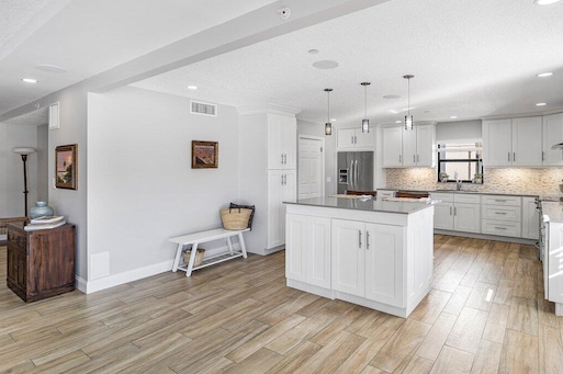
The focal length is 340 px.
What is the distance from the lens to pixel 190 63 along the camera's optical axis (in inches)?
105

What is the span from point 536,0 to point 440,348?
251 cm

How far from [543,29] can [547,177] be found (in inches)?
196

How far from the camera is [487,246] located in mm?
6027

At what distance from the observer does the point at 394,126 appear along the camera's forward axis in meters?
7.57

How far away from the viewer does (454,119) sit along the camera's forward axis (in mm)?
6872

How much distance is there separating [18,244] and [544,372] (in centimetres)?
500

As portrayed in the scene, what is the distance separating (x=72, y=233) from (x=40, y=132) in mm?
4191

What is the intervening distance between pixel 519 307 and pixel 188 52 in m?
3.90

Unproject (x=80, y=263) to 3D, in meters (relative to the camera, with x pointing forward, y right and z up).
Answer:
(3.99, -2.32, -0.88)

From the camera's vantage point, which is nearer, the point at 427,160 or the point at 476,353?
the point at 476,353

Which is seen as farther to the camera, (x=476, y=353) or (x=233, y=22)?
(x=476, y=353)

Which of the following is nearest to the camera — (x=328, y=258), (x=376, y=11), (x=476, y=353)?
(x=376, y=11)

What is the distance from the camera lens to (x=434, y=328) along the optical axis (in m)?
3.01

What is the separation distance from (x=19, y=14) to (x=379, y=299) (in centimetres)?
370

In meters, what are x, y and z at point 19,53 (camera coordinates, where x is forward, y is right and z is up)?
(2.82, -2.21, 1.13)

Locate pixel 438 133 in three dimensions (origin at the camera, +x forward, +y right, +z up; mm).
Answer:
(7352, 3431, 1183)

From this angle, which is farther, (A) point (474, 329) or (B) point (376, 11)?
(A) point (474, 329)

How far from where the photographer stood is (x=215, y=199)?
209 inches

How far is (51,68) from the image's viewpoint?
3276mm

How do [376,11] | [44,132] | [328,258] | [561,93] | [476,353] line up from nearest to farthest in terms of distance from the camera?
1. [376,11]
2. [476,353]
3. [328,258]
4. [561,93]
5. [44,132]

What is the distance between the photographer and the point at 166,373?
241cm

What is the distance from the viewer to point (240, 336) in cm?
291
